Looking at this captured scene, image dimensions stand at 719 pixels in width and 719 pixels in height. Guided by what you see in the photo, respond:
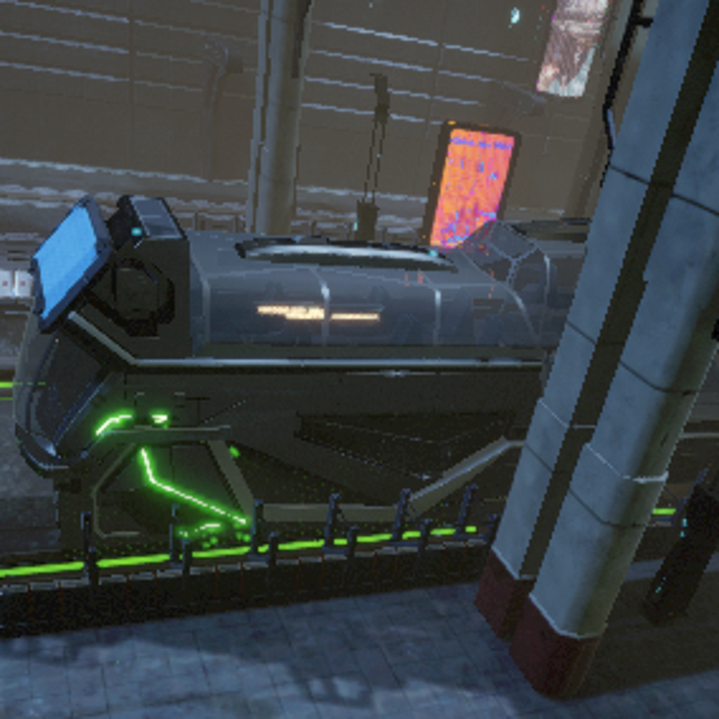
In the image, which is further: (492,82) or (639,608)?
(492,82)

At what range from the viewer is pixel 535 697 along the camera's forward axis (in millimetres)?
10550

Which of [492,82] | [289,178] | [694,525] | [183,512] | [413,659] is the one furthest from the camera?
[492,82]

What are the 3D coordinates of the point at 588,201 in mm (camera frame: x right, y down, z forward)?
(7381, -4765, 27257)

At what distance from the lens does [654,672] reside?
1139 centimetres

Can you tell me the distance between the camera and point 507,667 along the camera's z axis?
11053 mm

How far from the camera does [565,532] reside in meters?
10.1

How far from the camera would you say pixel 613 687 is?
36.0ft

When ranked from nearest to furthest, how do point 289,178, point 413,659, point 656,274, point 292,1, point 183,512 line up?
point 656,274 → point 413,659 → point 183,512 → point 292,1 → point 289,178

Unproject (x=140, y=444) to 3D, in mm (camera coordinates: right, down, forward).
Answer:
(-3133, 1298, 11793)

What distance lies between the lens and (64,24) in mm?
31265

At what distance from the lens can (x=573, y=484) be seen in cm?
999

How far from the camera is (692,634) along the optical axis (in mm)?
12378

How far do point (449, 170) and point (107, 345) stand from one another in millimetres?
29883

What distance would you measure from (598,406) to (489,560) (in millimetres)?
3018

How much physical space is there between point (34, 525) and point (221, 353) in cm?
571

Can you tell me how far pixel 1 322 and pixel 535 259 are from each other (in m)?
19.7

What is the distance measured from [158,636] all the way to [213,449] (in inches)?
116

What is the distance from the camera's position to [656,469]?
9.23 metres

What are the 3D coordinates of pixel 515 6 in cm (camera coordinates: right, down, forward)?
(647, -1384, 3666)

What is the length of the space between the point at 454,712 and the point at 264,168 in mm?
16253

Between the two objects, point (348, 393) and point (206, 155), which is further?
point (206, 155)

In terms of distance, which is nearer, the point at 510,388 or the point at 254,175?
the point at 510,388
